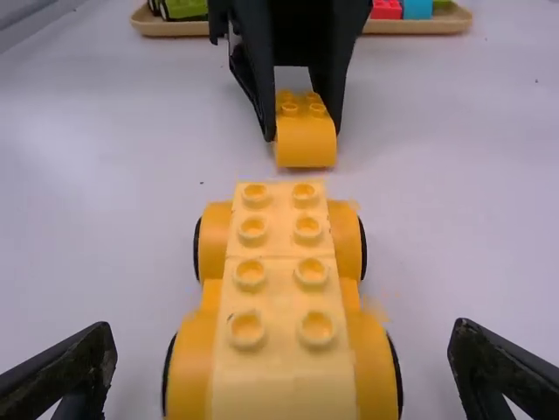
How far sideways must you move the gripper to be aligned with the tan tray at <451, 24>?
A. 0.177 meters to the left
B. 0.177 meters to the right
B

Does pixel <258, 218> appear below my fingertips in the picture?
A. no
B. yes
A

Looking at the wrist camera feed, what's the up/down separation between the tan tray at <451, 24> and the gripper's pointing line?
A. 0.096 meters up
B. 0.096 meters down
A

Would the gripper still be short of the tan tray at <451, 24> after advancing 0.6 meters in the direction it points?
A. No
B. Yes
A

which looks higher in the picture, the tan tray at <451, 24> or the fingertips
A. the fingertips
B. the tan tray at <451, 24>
B

